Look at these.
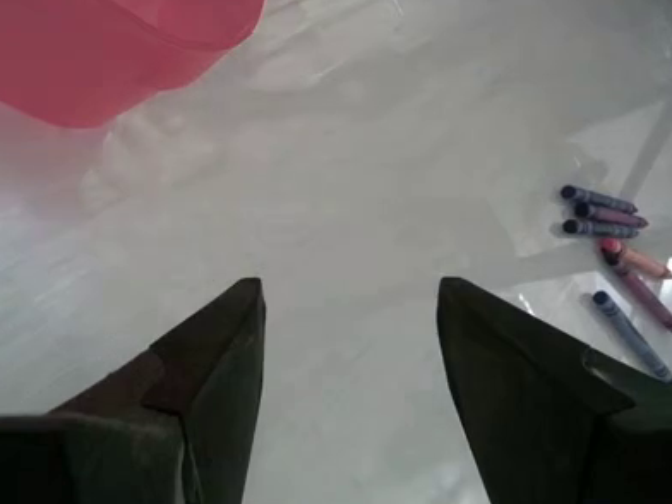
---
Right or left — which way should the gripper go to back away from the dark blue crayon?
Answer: left
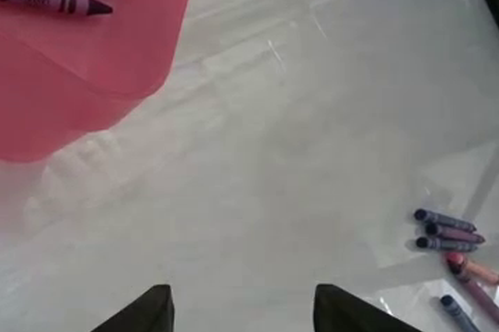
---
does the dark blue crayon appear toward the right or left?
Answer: right
